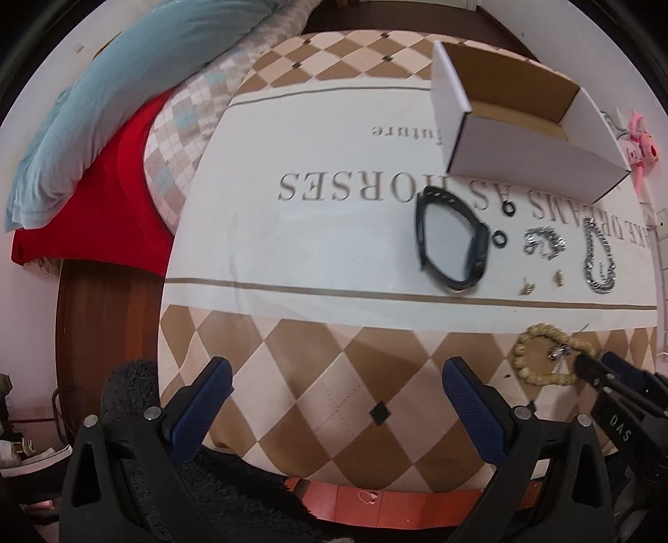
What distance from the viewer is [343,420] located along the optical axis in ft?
0.530

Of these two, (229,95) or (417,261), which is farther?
(229,95)

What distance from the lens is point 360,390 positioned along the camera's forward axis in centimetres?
16.5

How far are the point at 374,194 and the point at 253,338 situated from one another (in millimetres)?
145

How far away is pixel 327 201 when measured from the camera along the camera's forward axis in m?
0.196

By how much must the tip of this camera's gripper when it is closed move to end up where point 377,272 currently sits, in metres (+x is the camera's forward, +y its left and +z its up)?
(0.048, -0.029, 0.043)

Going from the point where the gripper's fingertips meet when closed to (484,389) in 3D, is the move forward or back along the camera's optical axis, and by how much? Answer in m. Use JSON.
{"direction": "back", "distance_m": 0.051}

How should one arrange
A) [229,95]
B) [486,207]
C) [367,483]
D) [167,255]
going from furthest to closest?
[167,255]
[229,95]
[486,207]
[367,483]

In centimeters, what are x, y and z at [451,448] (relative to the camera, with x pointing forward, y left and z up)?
(14.4, -8.4, -11.9)

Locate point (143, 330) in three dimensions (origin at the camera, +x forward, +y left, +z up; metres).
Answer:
(0.717, 0.687, -0.167)

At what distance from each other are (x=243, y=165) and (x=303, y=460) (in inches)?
10.43

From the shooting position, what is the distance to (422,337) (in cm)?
16.5

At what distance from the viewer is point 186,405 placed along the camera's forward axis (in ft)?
0.231

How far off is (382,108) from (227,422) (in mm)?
318

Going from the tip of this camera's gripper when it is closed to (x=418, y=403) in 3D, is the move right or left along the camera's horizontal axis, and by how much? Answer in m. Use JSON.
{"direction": "right", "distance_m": 0.056}

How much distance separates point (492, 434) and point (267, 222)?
0.202m

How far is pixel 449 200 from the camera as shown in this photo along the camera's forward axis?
172mm

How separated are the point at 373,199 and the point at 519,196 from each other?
0.428 feet

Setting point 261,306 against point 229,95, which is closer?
point 261,306

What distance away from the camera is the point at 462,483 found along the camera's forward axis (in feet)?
0.442

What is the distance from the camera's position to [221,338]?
0.617ft

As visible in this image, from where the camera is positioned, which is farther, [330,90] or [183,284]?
[330,90]

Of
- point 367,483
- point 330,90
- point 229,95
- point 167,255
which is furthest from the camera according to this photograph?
point 167,255

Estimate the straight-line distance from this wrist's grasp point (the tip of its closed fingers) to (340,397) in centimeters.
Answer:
5.6

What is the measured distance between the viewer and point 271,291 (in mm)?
189

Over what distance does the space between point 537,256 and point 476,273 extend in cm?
7.9

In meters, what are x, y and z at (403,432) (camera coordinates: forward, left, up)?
(0.153, -0.047, -0.104)
